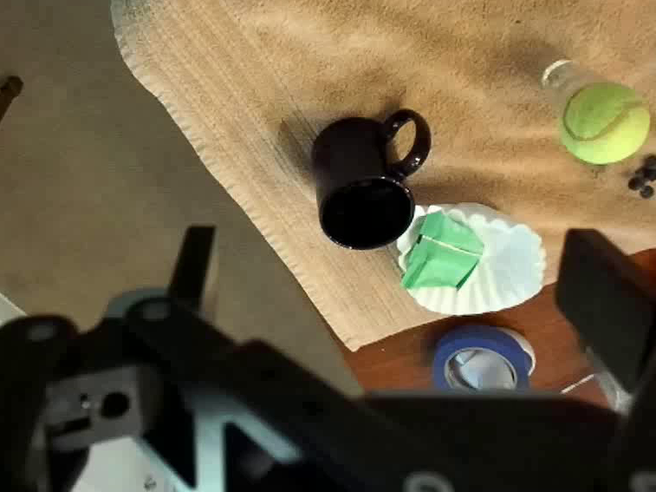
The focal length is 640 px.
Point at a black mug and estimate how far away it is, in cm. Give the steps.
Location: (366, 202)
Edges: (366, 118), (385, 244)
Span in the image = sqrt((385 - 366)^2 + (244 - 118)^2) = 127 px
Actual span: about 11.6 cm
Distance = focal length * actual span / span in the image = 640 * 11.6 / 127 = 58.5 cm
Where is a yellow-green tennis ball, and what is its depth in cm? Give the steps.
Location: (605, 117)
Edges: (605, 82), (605, 163)
Span in the image = 163 - 82 = 81 px
Actual span: about 6.2 cm
Distance = focal length * actual span / span in the image = 640 * 6.2 / 81 = 49.0 cm
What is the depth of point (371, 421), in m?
0.079
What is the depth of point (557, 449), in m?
0.085
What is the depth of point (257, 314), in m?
1.964
